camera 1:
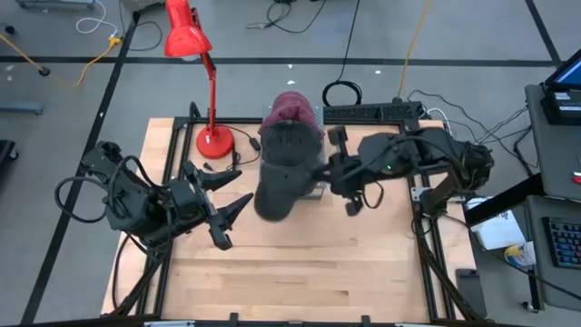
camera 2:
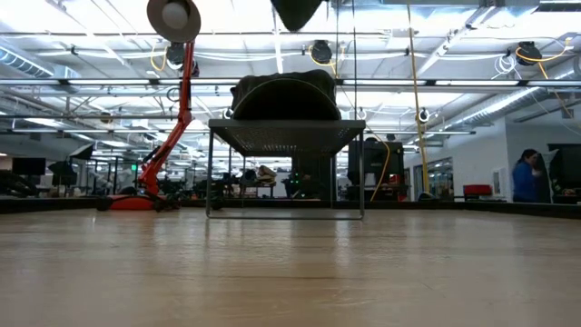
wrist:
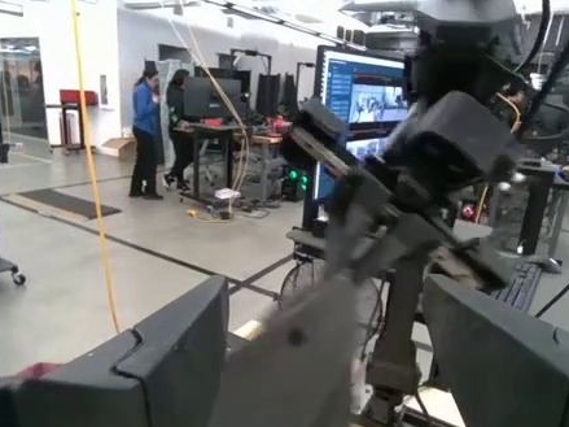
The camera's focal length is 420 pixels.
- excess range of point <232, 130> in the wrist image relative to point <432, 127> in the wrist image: 4.33 m
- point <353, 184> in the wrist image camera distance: 0.27 m
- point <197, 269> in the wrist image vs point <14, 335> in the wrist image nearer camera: Point <14, 335> in the wrist image
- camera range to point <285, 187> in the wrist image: 5.09 m
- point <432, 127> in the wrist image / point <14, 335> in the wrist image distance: 2.63 m
